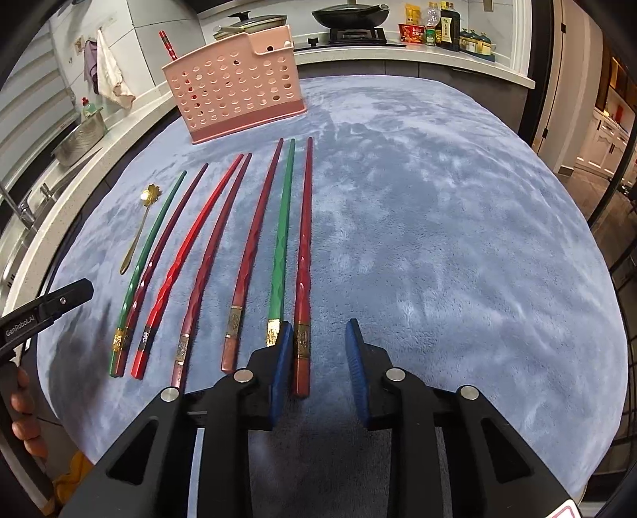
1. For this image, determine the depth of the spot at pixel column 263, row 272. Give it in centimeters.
15.5 centimeters
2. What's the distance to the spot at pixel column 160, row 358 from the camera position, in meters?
0.131 meters
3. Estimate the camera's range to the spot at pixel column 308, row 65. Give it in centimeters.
59.9 centimeters
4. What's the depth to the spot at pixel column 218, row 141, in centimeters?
29.6 centimeters
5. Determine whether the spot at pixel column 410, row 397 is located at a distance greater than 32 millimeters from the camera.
yes
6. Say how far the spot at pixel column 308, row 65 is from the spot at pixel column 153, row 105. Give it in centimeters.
52.1 centimeters
